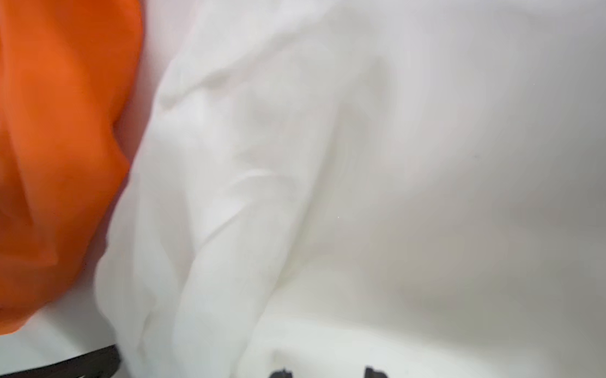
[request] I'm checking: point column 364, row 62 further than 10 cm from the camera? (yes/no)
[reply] Yes.
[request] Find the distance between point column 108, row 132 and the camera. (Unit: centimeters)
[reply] 20.8 cm.
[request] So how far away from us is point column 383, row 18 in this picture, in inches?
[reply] 5.9 in.
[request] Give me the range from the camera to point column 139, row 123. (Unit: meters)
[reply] 0.213 m.
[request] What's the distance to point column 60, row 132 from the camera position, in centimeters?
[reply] 19.8 cm.
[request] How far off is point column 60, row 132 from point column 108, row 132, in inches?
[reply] 0.9 in.
